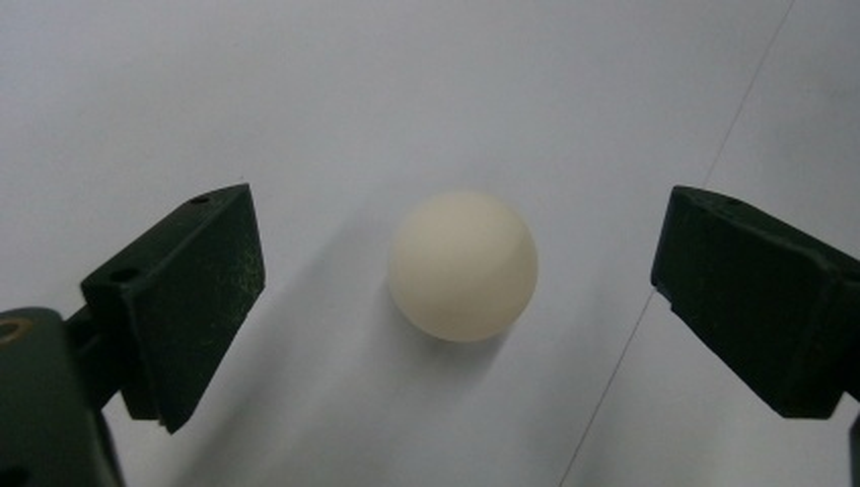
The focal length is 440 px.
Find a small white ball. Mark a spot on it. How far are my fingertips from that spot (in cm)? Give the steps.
Where the fingertips would meet: at (448, 224), depth ~ 10.8 cm
Small white ball: at (463, 266), depth ~ 10.0 cm
Ahead = object depth - fingertip depth = 10.0 - 10.8 = -0.8 cm
Right of the fingertips ~ 0.3 cm
Down from the fingertips ~ 1.0 cm
Straight-line distance = sqrt(ahead**2 + right**2 + down**2) = sqrt((-0.8)**2 + 0.3**2 + 1.0**2) = 1.3 cm
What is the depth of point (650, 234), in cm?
16.0
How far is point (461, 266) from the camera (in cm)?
10.0
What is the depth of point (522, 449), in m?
0.123
